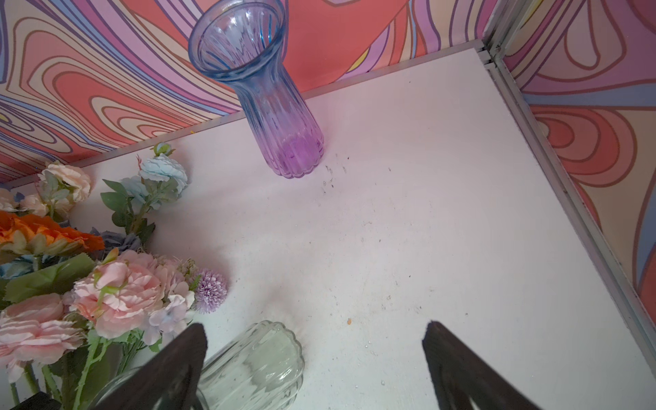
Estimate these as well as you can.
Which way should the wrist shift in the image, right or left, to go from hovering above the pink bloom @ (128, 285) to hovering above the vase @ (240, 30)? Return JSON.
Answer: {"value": "right"}
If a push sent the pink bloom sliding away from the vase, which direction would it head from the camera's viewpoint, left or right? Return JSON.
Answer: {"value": "left"}
